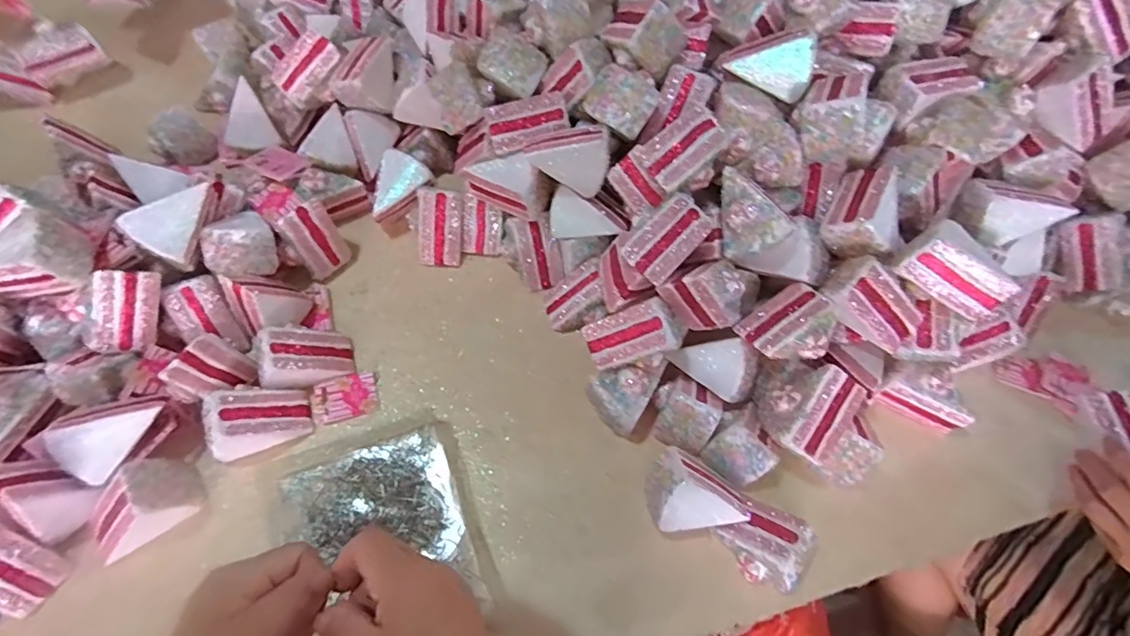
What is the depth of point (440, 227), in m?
0.611
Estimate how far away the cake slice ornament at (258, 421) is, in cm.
52.2
